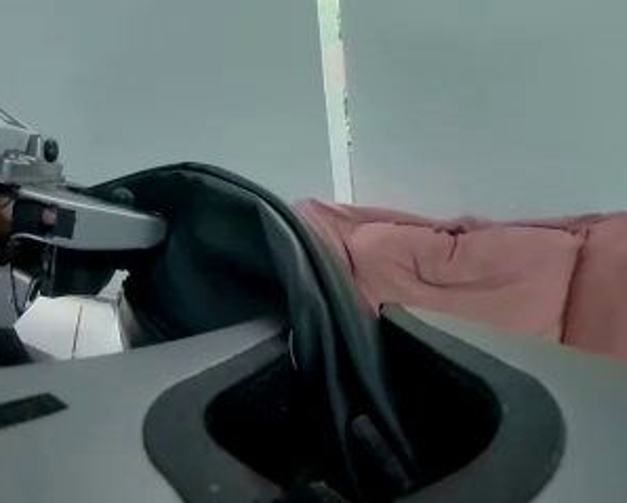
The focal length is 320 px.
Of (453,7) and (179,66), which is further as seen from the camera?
(179,66)

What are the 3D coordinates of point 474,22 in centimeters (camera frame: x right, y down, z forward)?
(31.2, -43.2, 45.5)

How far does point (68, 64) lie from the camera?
67.0cm

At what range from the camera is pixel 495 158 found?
58.5 cm

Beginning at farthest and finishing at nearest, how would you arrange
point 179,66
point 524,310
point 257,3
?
point 179,66, point 257,3, point 524,310

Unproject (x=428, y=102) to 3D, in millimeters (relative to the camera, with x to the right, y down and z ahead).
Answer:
(229, -291, 556)

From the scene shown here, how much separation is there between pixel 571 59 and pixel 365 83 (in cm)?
45.5

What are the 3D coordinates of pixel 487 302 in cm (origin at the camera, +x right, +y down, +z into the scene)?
(26.0, 8.9, 46.0)

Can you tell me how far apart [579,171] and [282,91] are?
27.39 inches

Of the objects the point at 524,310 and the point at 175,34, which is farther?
the point at 175,34

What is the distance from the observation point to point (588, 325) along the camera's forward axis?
382 millimetres

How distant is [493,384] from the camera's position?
0.210 ft

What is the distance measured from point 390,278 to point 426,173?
25.7 cm

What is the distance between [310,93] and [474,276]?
0.466 metres

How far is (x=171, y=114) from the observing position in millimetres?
679

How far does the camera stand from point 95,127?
73.8 cm

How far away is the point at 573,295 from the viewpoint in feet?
1.360

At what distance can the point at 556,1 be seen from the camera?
0.389m

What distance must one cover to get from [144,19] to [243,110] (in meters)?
0.338

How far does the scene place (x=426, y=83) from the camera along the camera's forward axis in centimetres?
53.8

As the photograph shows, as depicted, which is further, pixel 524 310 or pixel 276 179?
pixel 276 179

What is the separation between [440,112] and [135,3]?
2.481 feet

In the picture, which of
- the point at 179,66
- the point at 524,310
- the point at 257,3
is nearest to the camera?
the point at 524,310
